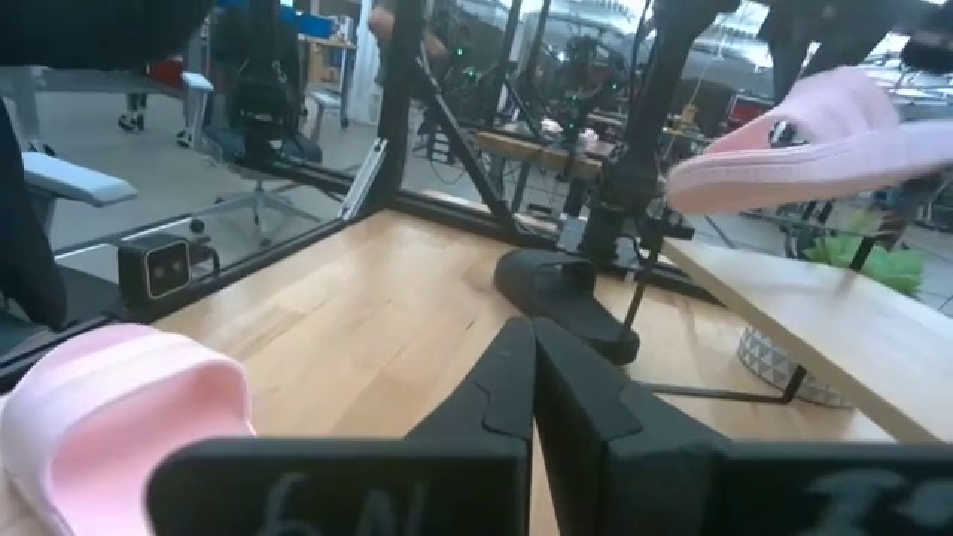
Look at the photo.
Query: Gripper stays still; the black slide at (544, 277) moves. Left or right in the image to align?
A. left B. right
Result: A
Query: Imagine someone sliding the black slide at (544, 277) over to the pink slide at (130, 393). Right or left, in the image?
A. left B. right
Result: A
Query: which direction in depth does the pink slide at (130, 393) travel to get to the black slide at (544, 277): farther from the camera or closer to it?
A. closer B. farther
Result: B
Query: Vertically in the frame, which direction is the pink slide at (130, 393) from the black slide at (544, 277): down or up?
A. down B. up
Result: A
